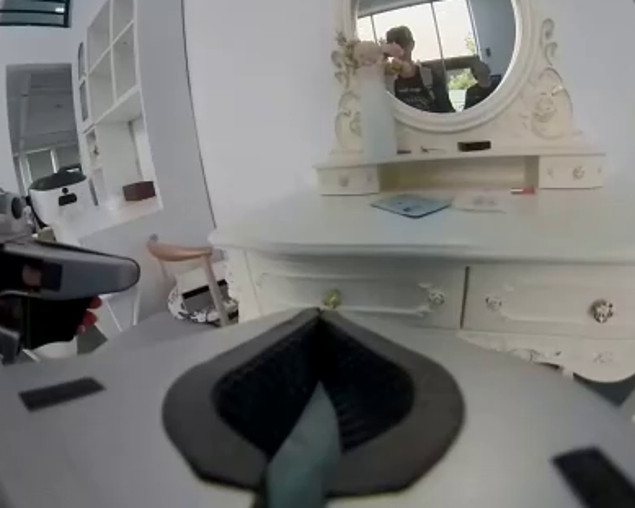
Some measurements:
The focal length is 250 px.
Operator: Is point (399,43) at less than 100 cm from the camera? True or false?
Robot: True.
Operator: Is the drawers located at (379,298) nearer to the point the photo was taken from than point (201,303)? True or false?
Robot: True.
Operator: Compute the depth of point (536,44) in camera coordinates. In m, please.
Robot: 0.319 m.
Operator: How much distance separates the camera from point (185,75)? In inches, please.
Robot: 33.3 in.
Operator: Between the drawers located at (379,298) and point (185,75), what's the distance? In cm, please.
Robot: 118.7 cm.
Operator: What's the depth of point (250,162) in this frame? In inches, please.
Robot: 35.2 in.
